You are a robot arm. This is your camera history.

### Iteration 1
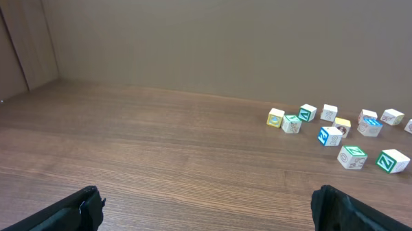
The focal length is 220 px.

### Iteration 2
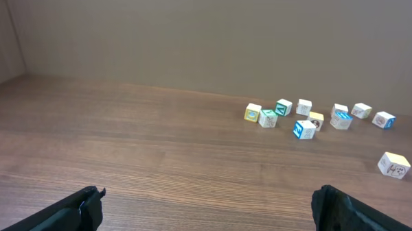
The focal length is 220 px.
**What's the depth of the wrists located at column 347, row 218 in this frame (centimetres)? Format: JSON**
{"answer_cm": 7.3}

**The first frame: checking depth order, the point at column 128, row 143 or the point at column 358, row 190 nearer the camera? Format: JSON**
{"answer": "point at column 358, row 190"}

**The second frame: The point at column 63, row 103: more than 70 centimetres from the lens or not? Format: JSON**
{"answer": false}

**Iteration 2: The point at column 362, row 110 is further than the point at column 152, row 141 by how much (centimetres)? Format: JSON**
{"answer_cm": 15.5}

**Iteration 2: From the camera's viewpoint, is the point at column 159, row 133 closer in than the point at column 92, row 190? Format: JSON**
{"answer": false}

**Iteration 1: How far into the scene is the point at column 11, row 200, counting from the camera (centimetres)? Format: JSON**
{"answer_cm": 29.3}

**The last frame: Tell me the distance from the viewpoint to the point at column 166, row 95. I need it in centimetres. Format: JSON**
{"answer_cm": 59.9}

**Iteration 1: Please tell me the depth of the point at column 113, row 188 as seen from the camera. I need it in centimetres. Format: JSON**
{"answer_cm": 32.0}

